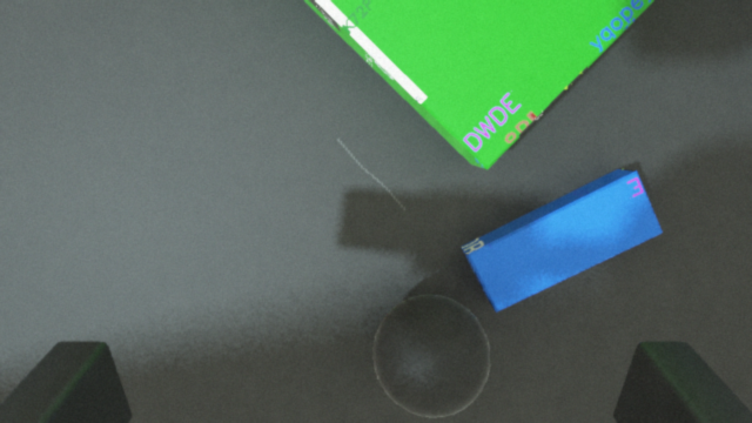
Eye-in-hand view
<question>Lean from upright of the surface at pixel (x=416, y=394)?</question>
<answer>68 deg</answer>
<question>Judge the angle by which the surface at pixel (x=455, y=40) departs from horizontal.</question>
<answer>0 deg</answer>
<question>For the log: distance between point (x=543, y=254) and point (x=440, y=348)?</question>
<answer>0.05 m</answer>
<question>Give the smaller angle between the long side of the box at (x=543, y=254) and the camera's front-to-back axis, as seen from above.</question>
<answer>60 deg</answer>
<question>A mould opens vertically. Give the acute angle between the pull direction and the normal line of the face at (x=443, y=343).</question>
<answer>36 deg</answer>
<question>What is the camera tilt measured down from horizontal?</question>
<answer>80 deg</answer>
